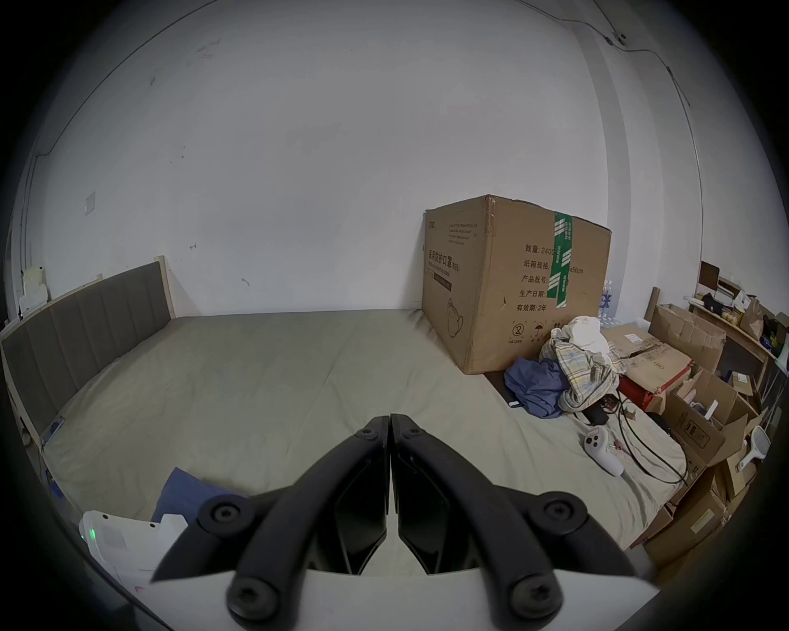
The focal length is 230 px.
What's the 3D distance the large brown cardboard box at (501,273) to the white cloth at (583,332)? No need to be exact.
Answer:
12 in
